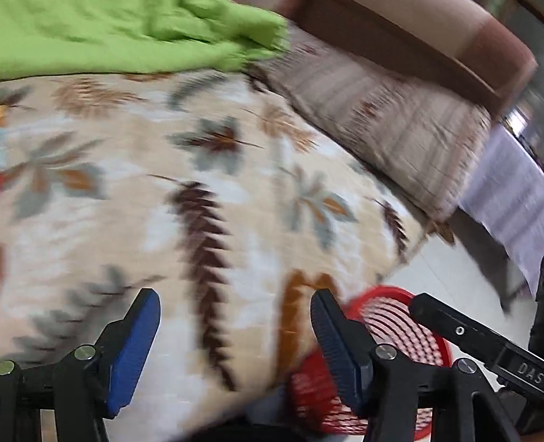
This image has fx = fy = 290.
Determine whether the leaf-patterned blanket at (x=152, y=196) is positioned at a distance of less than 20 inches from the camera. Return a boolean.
True

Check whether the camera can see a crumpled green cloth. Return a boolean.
True

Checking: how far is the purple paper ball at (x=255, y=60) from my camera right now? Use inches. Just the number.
Purple paper ball not visible.

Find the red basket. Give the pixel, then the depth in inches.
(x=405, y=329), 15.3 inches

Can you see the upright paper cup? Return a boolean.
False

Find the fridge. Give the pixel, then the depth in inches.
Can't see any fridge.

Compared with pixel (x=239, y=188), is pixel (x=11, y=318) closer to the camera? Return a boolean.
True

